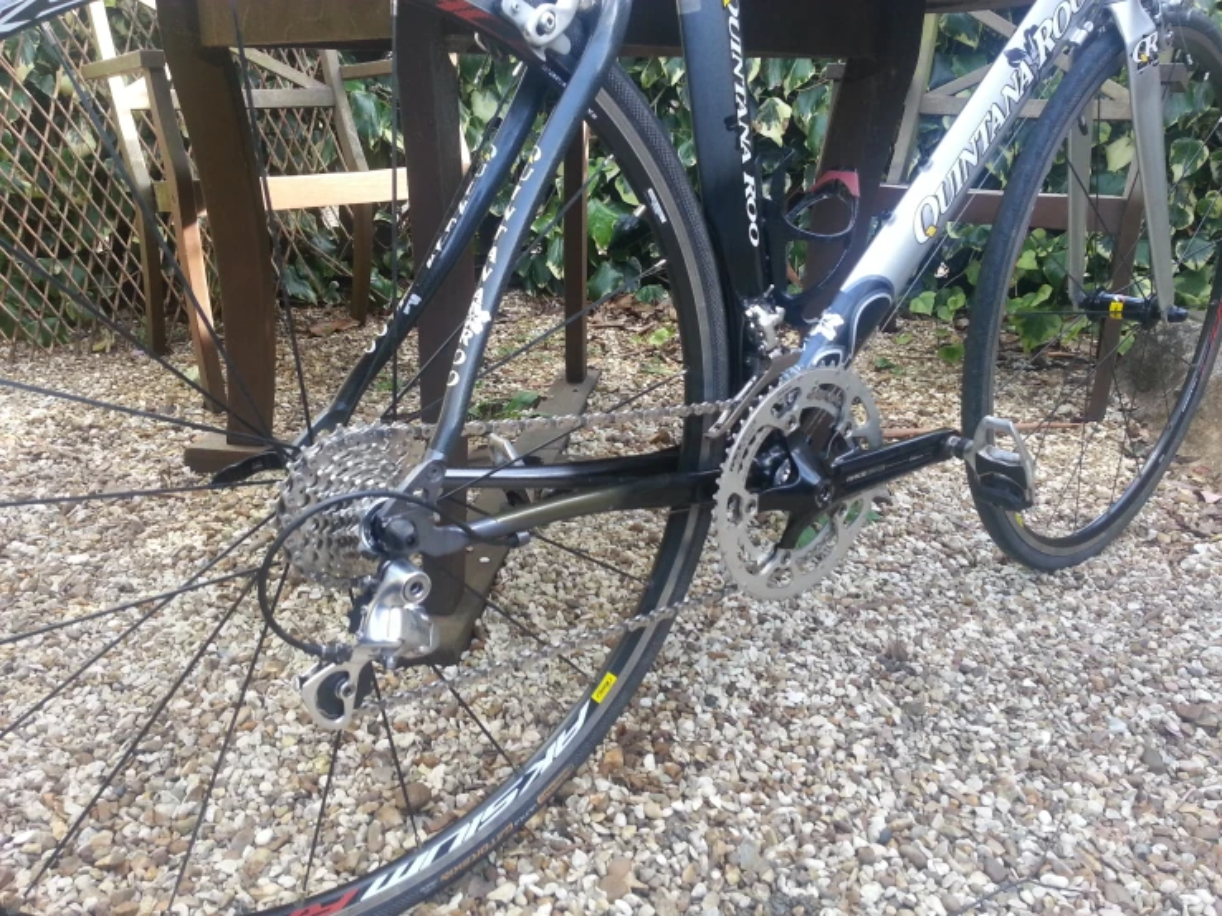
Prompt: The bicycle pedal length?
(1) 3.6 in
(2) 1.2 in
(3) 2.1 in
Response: 1

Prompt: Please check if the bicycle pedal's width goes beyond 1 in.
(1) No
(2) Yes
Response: 2

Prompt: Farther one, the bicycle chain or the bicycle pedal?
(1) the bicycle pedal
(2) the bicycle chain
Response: 1

